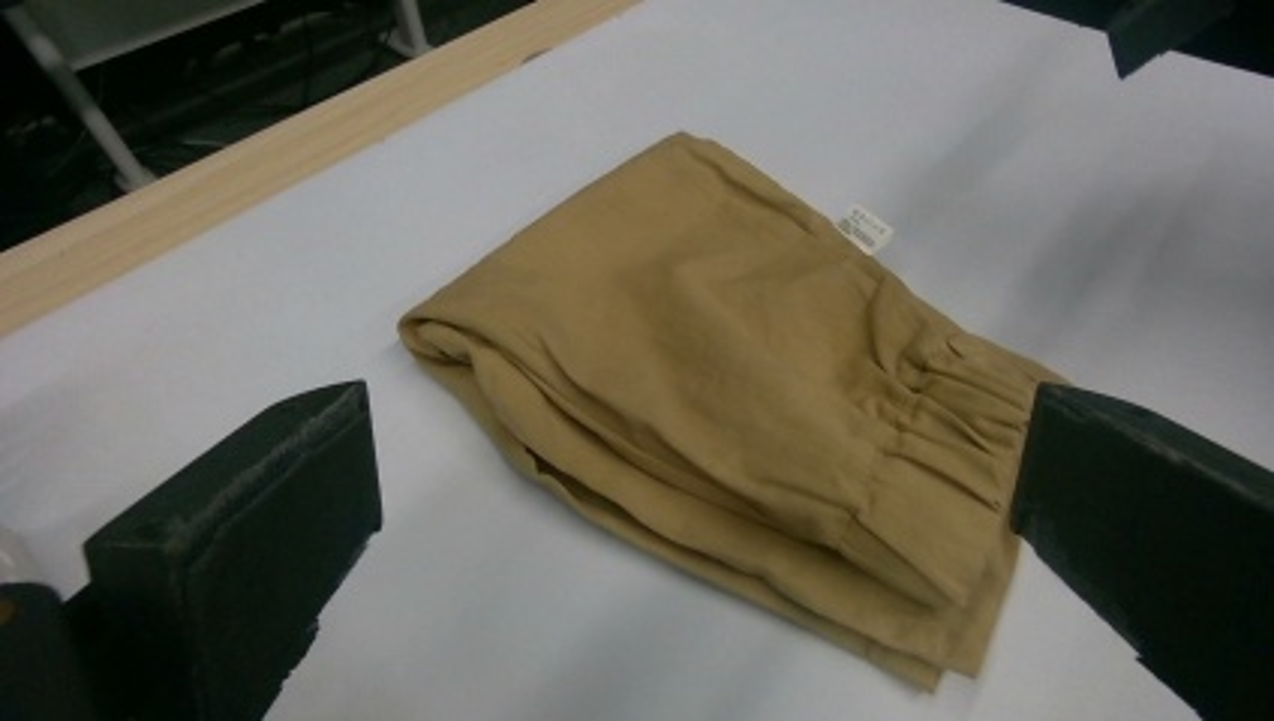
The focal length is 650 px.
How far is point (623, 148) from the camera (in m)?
0.36
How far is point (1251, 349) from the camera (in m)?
0.27
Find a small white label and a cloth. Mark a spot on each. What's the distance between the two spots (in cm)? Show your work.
Small white label: pixel (860, 226), depth ~ 29.1 cm
Cloth: pixel (695, 365), depth ~ 24.1 cm
Difference across the image ~ 10.0 cm
Depth difference = 29.1 - 24.1 = 5.0 cm
Distance = sqrt(difference across the image**2 + depth difference**2) = sqrt(10.0**2 + 5.0**2) = 11.2 cm
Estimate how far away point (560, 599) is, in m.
0.21
